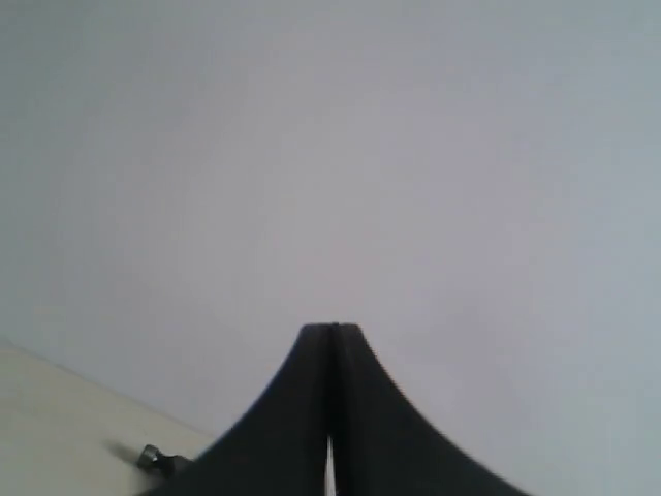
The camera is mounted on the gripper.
what is distance of point (52, 301) to the camera
Measure in millimeters. No need to be exact.
Answer: 582
what is distance of point (396, 239) to the camera
Measure in millimeters. No need to be exact.
Answer: 591
what is distance of point (294, 179) to the camera
Measure in millimeters. No need to be exact.
Answer: 574
